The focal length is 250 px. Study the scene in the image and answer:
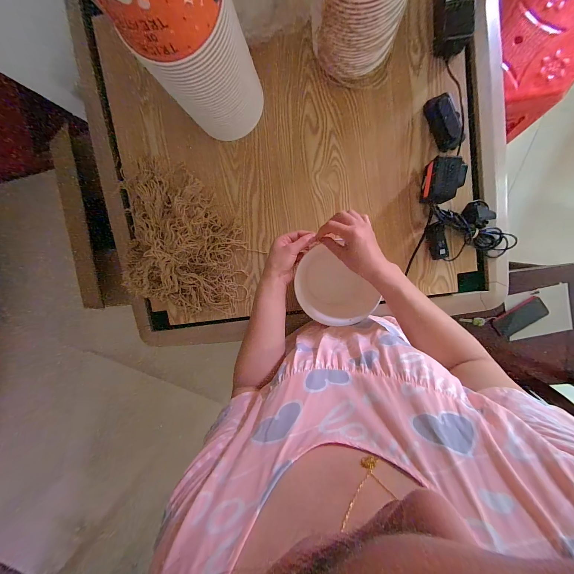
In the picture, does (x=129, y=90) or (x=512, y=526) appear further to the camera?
(x=129, y=90)

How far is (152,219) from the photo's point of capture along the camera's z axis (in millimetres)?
577

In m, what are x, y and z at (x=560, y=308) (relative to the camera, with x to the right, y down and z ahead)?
(0.918, 0.072, 0.840)

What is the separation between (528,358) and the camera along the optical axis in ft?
2.918

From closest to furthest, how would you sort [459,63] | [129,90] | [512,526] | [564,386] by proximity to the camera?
[512,526], [459,63], [129,90], [564,386]

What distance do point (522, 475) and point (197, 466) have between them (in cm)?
29.2

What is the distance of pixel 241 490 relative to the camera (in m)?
0.226

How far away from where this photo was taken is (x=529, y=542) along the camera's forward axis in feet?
0.538

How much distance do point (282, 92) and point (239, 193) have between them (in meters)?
0.237

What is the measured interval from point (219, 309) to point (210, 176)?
12.86 inches

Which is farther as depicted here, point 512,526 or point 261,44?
point 261,44

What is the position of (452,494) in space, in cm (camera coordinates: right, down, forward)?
(12.7, 15.9, 19.2)

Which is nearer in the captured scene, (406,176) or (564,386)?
(406,176)

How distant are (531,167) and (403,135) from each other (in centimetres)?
117.6

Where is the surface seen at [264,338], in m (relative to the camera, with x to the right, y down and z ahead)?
(-0.040, 0.090, 0.439)

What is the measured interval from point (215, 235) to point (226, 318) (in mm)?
211

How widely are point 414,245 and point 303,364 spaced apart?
0.393m

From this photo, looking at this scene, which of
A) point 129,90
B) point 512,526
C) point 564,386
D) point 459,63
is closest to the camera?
point 512,526

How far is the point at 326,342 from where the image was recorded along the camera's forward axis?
403 millimetres

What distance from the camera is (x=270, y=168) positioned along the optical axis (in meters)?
0.587

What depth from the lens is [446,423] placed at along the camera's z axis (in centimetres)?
23.8

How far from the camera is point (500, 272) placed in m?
0.559

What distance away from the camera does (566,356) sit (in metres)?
0.865
